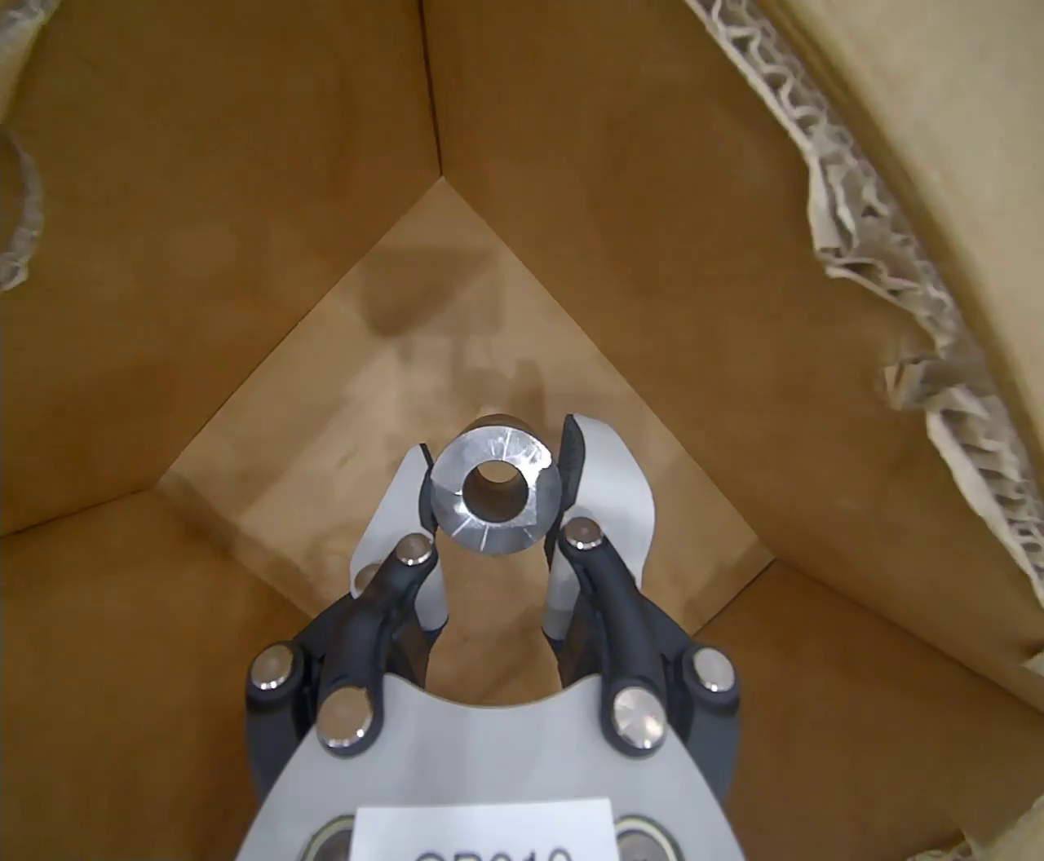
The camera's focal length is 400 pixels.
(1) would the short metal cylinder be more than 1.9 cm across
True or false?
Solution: True.
